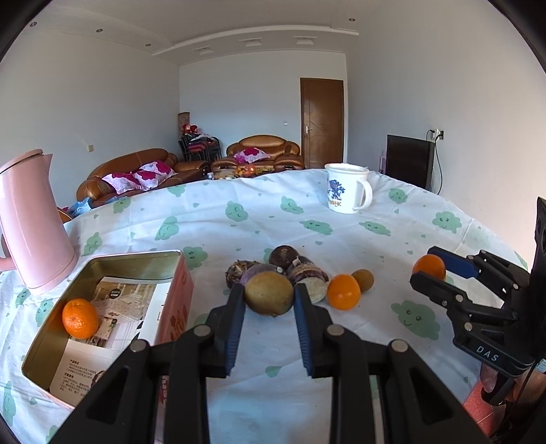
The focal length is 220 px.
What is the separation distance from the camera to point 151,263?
231 millimetres

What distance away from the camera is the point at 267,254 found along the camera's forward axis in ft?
1.005

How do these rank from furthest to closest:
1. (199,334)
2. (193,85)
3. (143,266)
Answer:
1. (193,85)
2. (143,266)
3. (199,334)

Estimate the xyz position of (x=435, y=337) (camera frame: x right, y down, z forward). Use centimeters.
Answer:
(16.8, 11.4, 14.7)

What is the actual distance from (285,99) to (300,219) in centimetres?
421.1

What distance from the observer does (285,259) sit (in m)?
0.259

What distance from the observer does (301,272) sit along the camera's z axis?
0.687 ft

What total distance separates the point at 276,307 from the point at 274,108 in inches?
175.43

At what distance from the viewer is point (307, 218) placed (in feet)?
1.384

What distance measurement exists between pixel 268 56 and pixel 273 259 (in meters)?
4.705

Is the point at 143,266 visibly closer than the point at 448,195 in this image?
Yes

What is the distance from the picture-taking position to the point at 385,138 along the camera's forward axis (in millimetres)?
2315

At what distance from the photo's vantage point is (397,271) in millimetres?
253

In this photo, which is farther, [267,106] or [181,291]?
[267,106]

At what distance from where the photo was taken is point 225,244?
0.333 meters

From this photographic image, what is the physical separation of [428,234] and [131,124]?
3.782 meters

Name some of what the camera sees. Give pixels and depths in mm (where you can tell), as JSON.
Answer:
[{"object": "tin", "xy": [110, 262], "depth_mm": 222}, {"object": "tablecloth", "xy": [240, 213], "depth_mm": 444}, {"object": "pink kettle", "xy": [31, 224]}, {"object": "brown kiwi", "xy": [268, 292], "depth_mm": 106}, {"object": "mug", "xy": [346, 188], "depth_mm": 420}]

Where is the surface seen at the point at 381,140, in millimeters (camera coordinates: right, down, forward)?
(1447, -1104, 2463)
